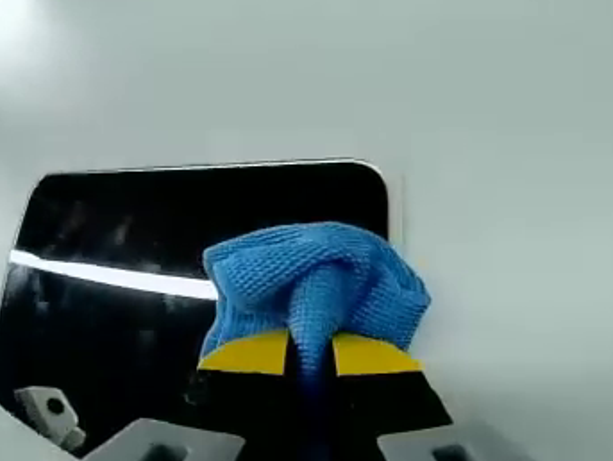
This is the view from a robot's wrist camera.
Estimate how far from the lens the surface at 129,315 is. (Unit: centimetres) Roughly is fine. ~16 cm
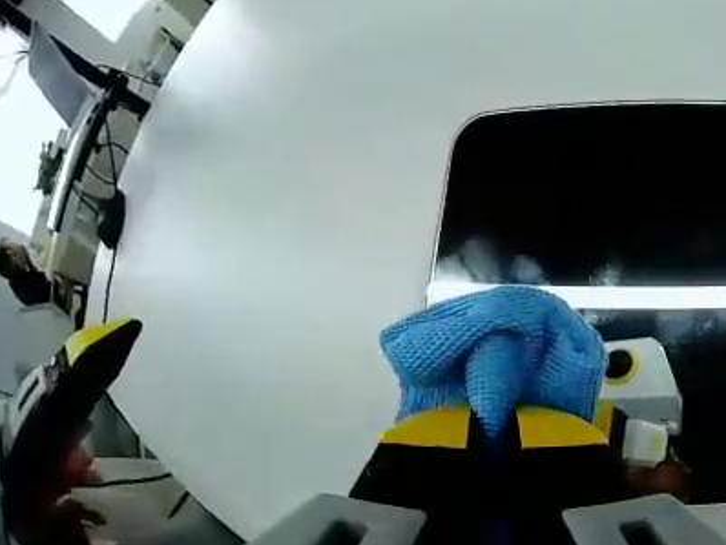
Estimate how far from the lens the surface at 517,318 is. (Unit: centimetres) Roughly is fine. ~10 cm
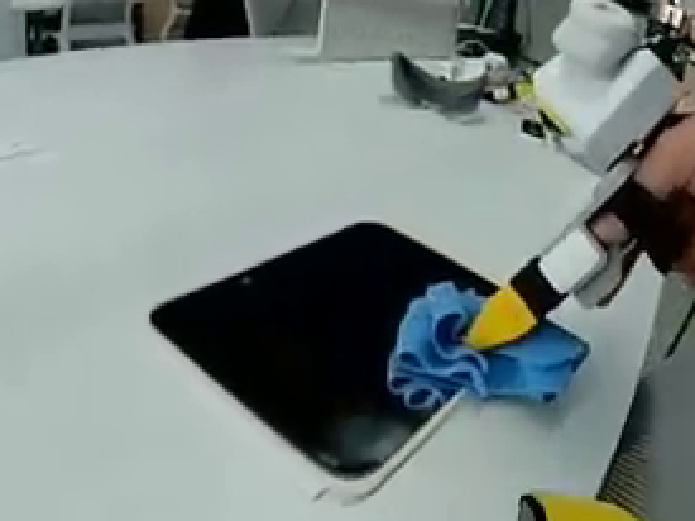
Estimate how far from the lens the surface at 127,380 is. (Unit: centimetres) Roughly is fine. ~27 cm
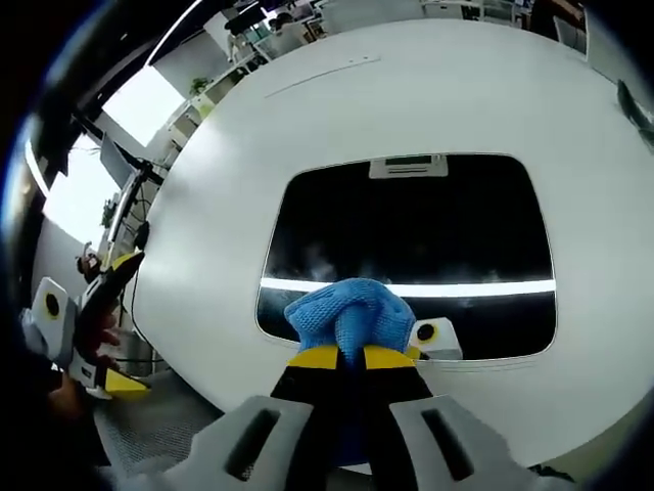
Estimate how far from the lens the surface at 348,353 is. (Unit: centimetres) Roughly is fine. ~10 cm
